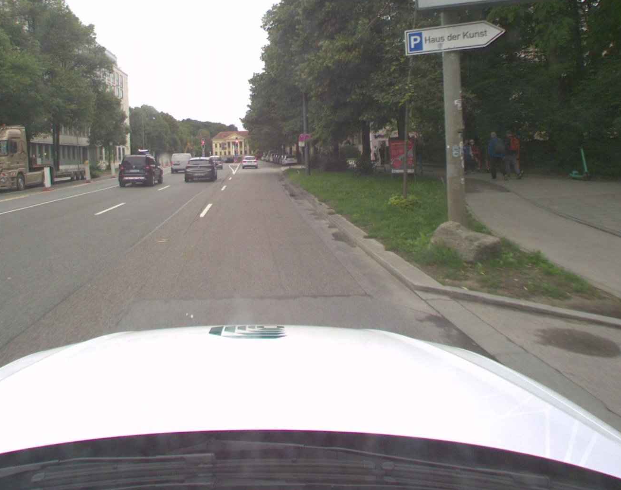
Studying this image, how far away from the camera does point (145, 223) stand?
33.3 feet

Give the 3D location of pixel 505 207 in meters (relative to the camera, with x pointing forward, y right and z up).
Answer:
(11.06, 4.22, 0.89)

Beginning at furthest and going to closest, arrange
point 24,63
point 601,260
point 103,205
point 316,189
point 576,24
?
point 24,63
point 316,189
point 103,205
point 576,24
point 601,260

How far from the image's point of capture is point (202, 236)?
8710 mm

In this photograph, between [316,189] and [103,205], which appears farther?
[316,189]

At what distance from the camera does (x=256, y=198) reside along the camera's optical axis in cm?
1603

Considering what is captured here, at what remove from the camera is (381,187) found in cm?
1593

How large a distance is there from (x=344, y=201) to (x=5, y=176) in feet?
65.9

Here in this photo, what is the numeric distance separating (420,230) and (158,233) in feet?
15.9

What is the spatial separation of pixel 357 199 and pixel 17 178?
2084cm

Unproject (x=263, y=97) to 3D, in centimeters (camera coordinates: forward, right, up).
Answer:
(3190, -347, 1042)

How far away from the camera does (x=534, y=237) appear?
7.87m

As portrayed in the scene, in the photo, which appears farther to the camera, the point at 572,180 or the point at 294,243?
the point at 572,180

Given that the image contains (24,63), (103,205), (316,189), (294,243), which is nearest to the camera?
(294,243)

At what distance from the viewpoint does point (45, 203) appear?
48.1 feet

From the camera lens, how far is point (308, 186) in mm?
18393

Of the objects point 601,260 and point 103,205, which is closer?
point 601,260

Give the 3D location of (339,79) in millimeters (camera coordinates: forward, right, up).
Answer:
(15441, 964, 5605)

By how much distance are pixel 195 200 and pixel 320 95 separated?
564cm

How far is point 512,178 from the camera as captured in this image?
1862 centimetres

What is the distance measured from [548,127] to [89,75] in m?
40.6

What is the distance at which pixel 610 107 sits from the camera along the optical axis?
55.1 ft

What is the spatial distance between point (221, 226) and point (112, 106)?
37.8m
